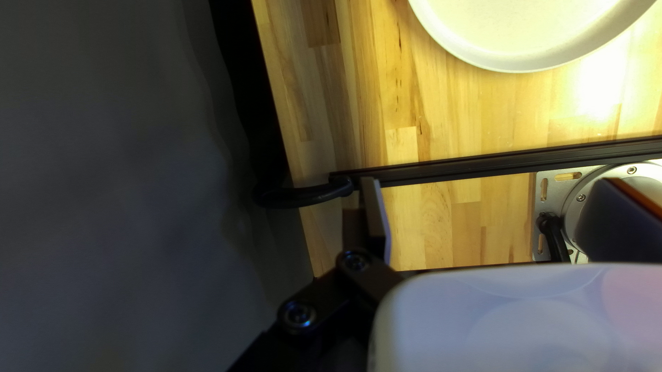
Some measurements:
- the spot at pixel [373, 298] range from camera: 0.090 m
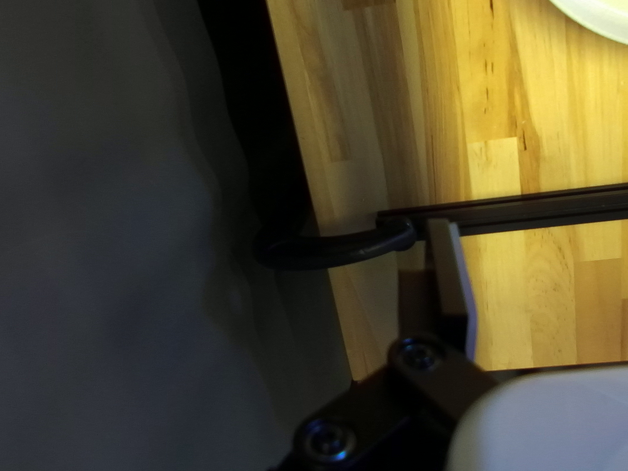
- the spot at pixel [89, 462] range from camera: 0.350 m
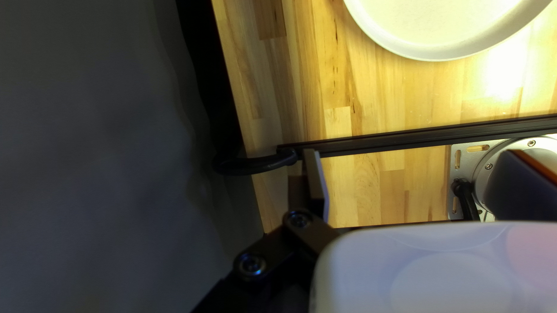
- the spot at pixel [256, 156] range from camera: 0.450 m
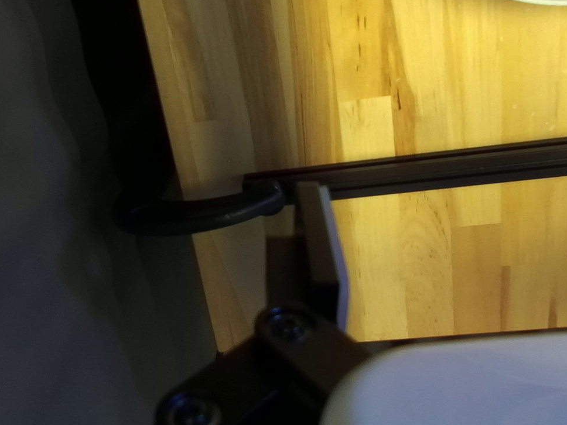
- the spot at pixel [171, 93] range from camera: 0.415 m
